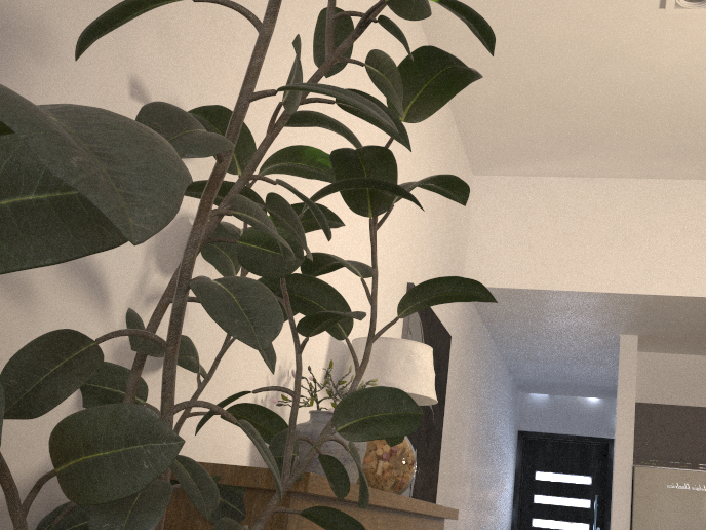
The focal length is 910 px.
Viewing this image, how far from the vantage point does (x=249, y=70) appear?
1.03m

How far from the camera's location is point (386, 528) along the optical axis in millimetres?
2555

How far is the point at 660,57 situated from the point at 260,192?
2.82 metres

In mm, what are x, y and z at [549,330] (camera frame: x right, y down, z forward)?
(1586, 526, 7240)

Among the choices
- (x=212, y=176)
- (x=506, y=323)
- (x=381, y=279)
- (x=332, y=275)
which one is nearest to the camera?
(x=212, y=176)

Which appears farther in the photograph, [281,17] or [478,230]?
[478,230]

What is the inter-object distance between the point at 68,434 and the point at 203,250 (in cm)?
138

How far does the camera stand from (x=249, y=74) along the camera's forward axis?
1.03m

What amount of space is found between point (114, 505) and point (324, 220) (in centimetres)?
68

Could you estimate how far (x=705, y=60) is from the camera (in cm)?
459

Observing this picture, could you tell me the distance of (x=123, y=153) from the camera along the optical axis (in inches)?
19.8

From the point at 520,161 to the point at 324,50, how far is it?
15.3ft

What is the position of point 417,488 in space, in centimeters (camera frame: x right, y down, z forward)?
(35, 120, 485)

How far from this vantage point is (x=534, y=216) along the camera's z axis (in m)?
6.26

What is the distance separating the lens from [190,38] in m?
2.22

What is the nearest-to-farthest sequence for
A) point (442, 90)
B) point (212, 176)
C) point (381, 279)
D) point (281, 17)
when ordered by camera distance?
point (212, 176) < point (442, 90) < point (281, 17) < point (381, 279)

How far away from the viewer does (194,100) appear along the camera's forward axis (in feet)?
7.40

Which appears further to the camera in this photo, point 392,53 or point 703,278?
point 703,278

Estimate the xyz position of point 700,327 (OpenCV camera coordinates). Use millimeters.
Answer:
(2570, 458, 6566)

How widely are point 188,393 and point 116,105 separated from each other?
74 centimetres

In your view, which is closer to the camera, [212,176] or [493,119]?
[212,176]

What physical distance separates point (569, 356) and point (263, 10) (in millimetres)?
6162

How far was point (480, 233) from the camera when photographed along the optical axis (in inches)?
249
